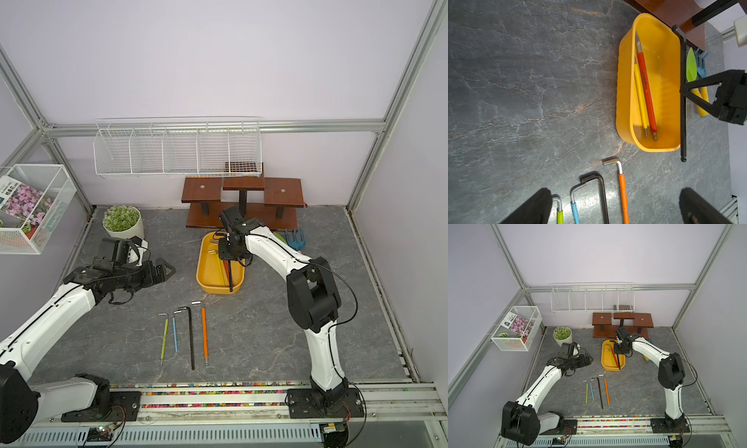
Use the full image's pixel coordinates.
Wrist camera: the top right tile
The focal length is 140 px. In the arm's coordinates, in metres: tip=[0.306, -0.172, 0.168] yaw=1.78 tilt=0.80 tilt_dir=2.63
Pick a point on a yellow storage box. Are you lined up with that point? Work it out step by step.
Yellow storage box: pixel (624, 93)
Going straight down, the gripper lands at: (561, 160)
Error right in the picture ~ 0.094 m
Error up in the picture ~ 0.107 m
Picture right, in the arm's axes = (cos(yaw), sin(yaw)) = (cos(1.78), sin(1.78)) = (-0.208, 0.978)
Picture up, in the arm's axes = (-sin(yaw), cos(yaw)) = (-0.978, -0.208)
Move = error right * picture right + error up * picture up = 0.094 * (-0.208, 0.978) + 0.107 * (-0.978, -0.208) = (-0.124, 0.070) m
Target = tip + move = (0.306, -0.172) + (-0.124, 0.070) = (0.182, -0.102) m
Length of the move = sqrt((-0.124)**2 + 0.070**2) = 0.142 m
Lined up (within 0.02 m)? 0.142 >= 0.02, so no
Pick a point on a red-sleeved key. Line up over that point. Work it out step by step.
Red-sleeved key: pixel (647, 93)
Going straight down, the gripper lands at: (561, 160)
Error right in the picture ~ 0.180 m
Error up in the picture ~ 0.125 m
Picture right, in the arm's axes = (cos(yaw), sin(yaw)) = (cos(1.78), sin(1.78)) = (-0.208, 0.978)
Picture up, in the arm's axes = (-sin(yaw), cos(yaw)) = (-0.978, -0.208)
Move = error right * picture right + error up * picture up = 0.180 * (-0.208, 0.978) + 0.125 * (-0.978, -0.208) = (-0.160, 0.150) m
Target = tip + move = (0.306, -0.172) + (-0.160, 0.150) = (0.146, -0.022) m
Length of the move = sqrt((-0.160)**2 + 0.150**2) = 0.219 m
Lined up already (within 0.02 m)? 0.219 >= 0.02, so no
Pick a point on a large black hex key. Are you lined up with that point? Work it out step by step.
Large black hex key: pixel (683, 116)
Going straight down, the gripper lands at: (561, 160)
Error right in the picture ~ 0.181 m
Error up in the picture ~ 0.067 m
Picture right, in the arm's axes = (cos(yaw), sin(yaw)) = (cos(1.78), sin(1.78)) = (-0.208, 0.978)
Picture up, in the arm's axes = (-sin(yaw), cos(yaw)) = (-0.978, -0.208)
Move = error right * picture right + error up * picture up = 0.181 * (-0.208, 0.978) + 0.067 * (-0.978, -0.208) = (-0.103, 0.163) m
Target = tip + move = (0.306, -0.172) + (-0.103, 0.163) = (0.203, -0.009) m
Length of the move = sqrt((-0.103)**2 + 0.163**2) = 0.193 m
Lined up (within 0.02 m)? 0.193 >= 0.02, so no
